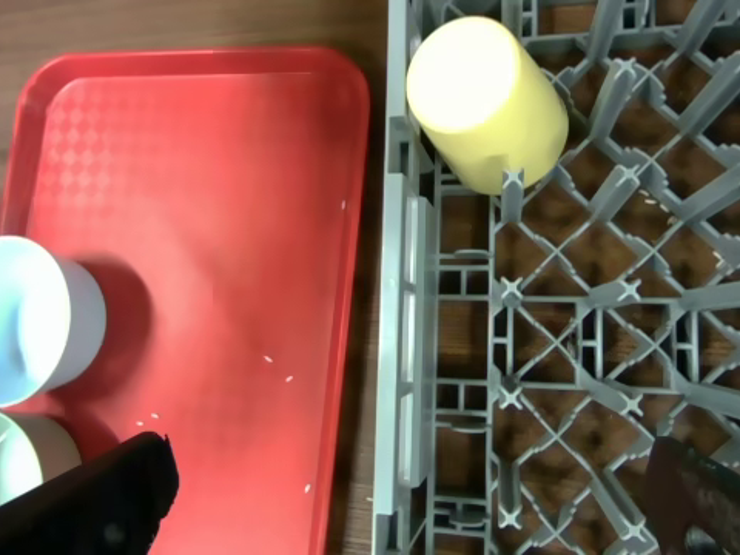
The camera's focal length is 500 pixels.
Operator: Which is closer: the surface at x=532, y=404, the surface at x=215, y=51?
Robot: surface at x=532, y=404
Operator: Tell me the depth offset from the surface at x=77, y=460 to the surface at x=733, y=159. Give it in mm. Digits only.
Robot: -107
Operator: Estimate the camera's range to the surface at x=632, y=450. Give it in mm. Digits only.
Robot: 280
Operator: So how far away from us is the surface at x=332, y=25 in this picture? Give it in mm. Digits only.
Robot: 378
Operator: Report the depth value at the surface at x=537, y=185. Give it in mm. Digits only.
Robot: 305
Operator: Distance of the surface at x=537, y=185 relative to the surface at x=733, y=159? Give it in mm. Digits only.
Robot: 112
